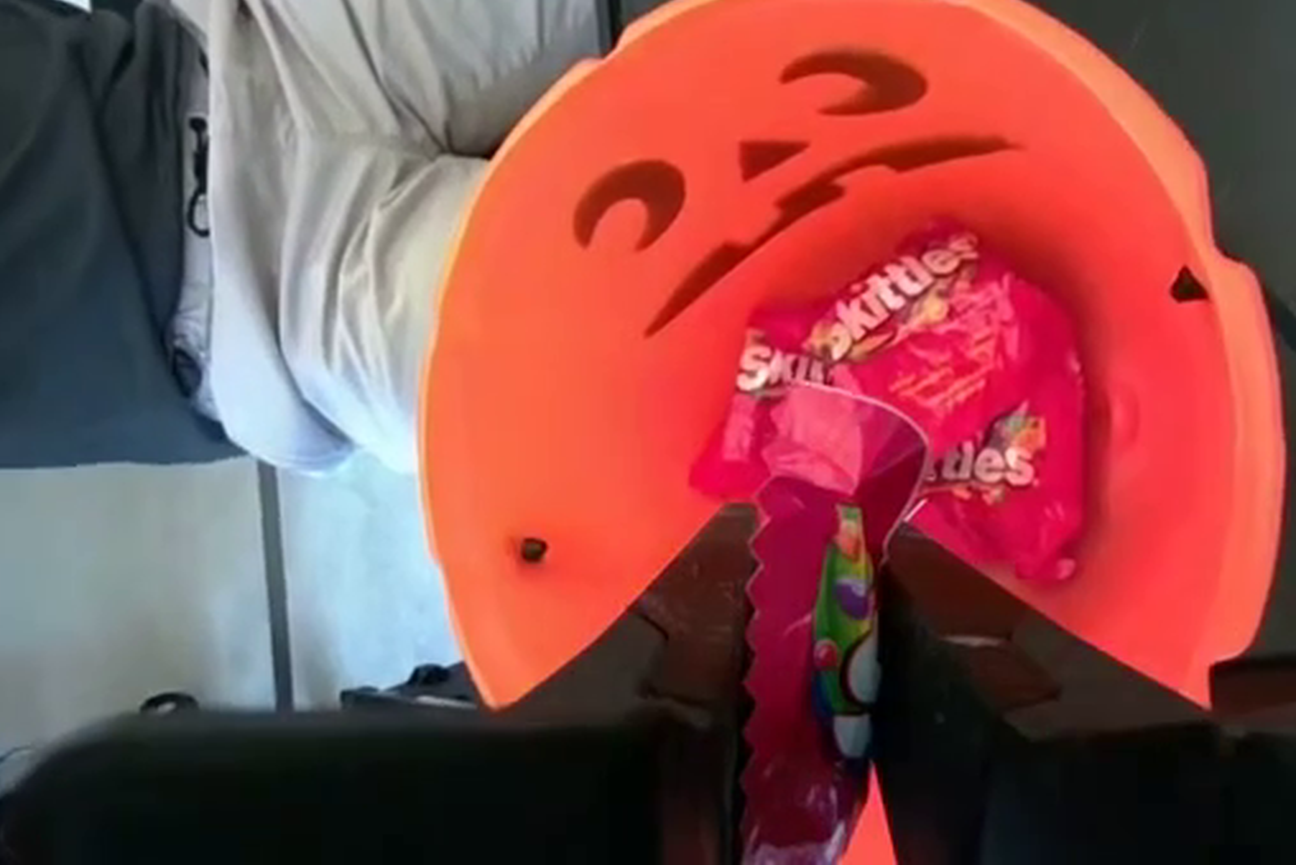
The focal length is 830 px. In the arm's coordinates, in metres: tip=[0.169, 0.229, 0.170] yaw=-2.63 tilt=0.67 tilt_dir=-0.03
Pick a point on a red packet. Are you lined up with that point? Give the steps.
Red packet: at (804, 595)
Going straight down, the gripper lands at: (1048, 456)
Offset right in the image ≈ 0.012 m (as if seen from straight overhead; perspective puts the point's pixel left of the landing spot)
Offset up in the image ≈ -0.001 m
Image right, in the arm's axes = (cos(yaw), sin(yaw)) = (cos(-2.63), sin(-2.63)) = (-0.872, -0.490)
Image up, in the arm's axes = (-sin(yaw), cos(yaw)) = (0.490, -0.872)
Move = offset right * image right + offset up * image up = 0.012 * (-0.872, -0.490) + (-0.001) * (0.490, -0.872) = (-0.011, -0.005) m
Target = tip + move = (0.169, 0.229) + (-0.011, -0.005) = (0.158, 0.224) m
Distance to move = sqrt((-0.011)^2 + (-0.005)^2) = 0.012 m
Lined up (within 0.02 m)? 0.012 < 0.02, so yes
